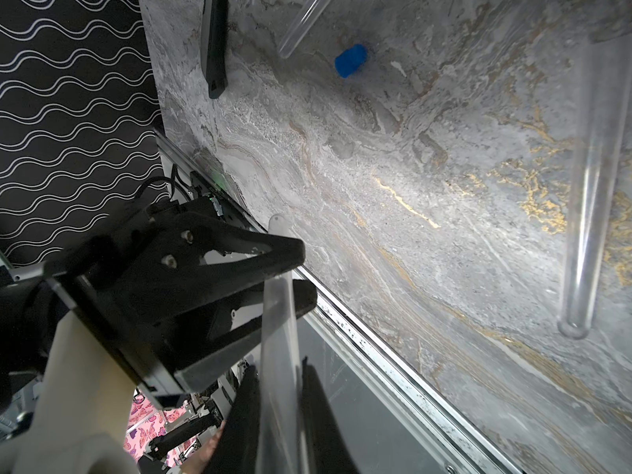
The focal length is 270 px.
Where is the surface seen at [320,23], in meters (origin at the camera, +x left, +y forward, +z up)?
(-0.003, 0.215, 0.163)

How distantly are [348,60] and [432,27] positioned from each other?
0.187ft

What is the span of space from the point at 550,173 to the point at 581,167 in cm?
1.2

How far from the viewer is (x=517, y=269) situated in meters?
0.191

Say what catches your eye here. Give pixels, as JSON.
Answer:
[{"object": "bare clear tube", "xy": [300, 28]}]

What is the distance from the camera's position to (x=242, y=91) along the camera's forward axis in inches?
12.36

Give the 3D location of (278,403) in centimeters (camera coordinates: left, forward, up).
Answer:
(1.1, 7.5, -4.3)

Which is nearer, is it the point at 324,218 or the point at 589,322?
the point at 589,322

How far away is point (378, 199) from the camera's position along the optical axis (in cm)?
24.3

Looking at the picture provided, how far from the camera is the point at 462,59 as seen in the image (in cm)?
16.6

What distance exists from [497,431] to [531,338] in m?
0.105

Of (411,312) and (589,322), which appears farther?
(411,312)

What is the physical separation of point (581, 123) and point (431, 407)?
26.6 cm

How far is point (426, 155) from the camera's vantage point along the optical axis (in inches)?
7.92

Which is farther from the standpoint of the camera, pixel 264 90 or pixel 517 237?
pixel 264 90

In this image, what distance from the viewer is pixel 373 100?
0.211m

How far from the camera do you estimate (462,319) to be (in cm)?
23.3

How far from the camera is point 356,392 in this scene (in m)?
0.385
